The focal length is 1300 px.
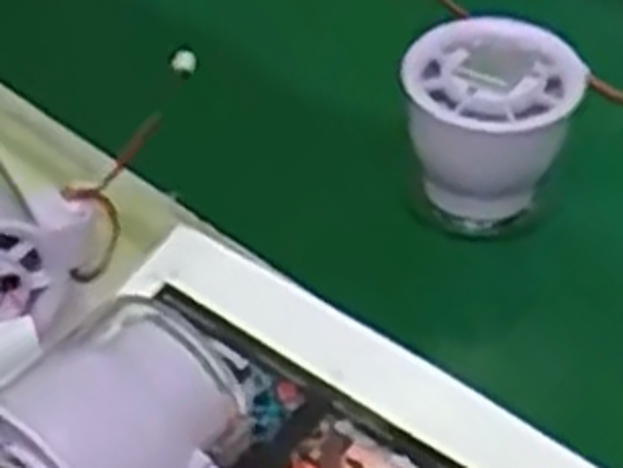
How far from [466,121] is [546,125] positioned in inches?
1.03

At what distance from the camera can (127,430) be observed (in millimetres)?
340

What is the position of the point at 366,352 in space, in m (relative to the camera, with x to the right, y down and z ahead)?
(0.017, 0.037, 0.406)

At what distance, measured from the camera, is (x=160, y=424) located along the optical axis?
1.121ft

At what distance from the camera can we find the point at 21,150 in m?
0.572

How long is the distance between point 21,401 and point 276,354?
10.3cm

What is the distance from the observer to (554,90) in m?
0.452

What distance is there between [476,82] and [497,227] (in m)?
0.063

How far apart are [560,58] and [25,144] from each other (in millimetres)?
241

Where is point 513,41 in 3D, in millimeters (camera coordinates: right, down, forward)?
(69, -66, 457)

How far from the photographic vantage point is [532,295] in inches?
22.50

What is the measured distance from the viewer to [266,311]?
1.367 ft

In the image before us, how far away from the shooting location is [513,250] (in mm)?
559

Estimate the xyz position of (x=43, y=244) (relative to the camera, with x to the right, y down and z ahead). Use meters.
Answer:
(-0.082, 0.003, 0.397)

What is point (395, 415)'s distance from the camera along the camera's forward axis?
1.317ft

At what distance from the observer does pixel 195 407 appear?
345mm

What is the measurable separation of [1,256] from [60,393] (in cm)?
6.5
